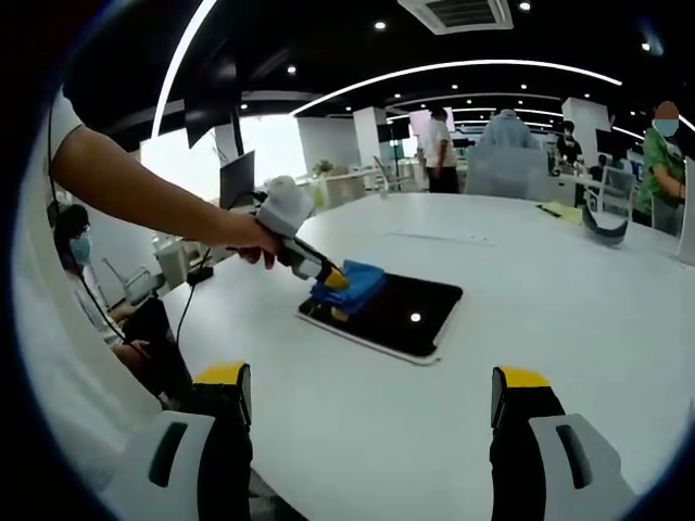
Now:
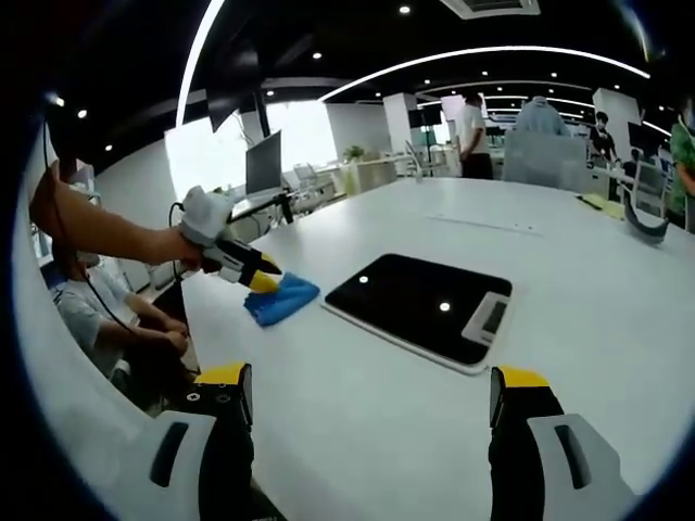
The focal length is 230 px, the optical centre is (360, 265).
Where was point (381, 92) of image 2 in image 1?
[352, 106]
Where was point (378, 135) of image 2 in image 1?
[347, 149]
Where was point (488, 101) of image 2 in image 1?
[456, 114]
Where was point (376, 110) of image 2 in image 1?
[346, 124]
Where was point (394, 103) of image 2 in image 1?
[364, 117]
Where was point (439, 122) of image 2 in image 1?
[407, 135]
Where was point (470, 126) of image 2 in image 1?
[436, 140]
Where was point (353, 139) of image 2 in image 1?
[323, 153]
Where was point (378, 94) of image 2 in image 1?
[348, 109]
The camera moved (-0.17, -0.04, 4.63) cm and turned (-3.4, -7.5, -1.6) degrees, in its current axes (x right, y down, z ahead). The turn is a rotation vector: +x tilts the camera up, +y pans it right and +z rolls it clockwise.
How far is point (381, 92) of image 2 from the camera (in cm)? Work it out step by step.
Same point in image 1: (352, 106)
Lens distortion: too large to triangulate
Depth ≈ 487.6 cm
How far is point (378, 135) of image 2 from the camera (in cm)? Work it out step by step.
Same point in image 1: (347, 149)
Lens distortion: too large to triangulate
Depth ≈ 567.4 cm
